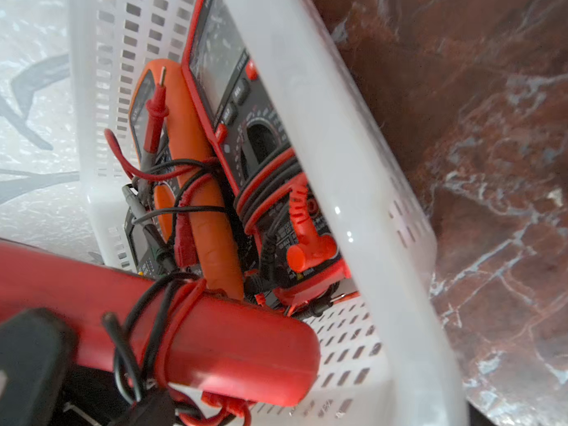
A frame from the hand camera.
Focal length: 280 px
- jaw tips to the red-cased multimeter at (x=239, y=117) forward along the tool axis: 100 millimetres
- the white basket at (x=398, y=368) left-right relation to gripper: Right
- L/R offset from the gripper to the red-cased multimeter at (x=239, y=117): Left: 35 millimetres
